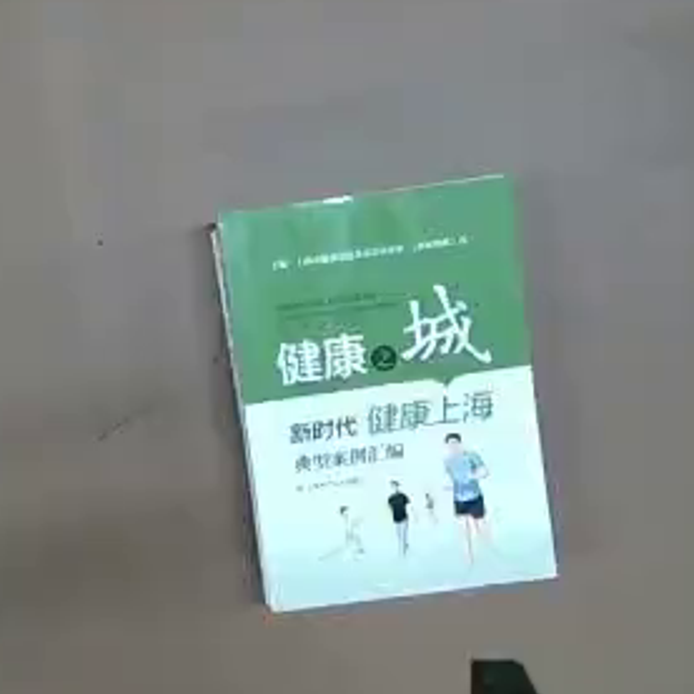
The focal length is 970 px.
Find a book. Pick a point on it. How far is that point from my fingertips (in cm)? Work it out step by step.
Where the fingertips would meet: at (193, 667), depth ≈ 15.6 cm
Book: at (374, 309), depth ≈ 57.1 cm
Ahead = object depth - fingertip depth = 57.1 - 15.6 = 41.5 cm
Right of the fingertips ≈ 8.4 cm
Down from the fingertips ≈ -6.5 cm
Straight-line distance = √(ahead² + right² + down²) = √(41.5² + 8.4² + (-6.5)²) = 42.8 cm
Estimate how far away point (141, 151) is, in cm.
60.6
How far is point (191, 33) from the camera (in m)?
0.60
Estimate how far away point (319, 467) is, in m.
0.58
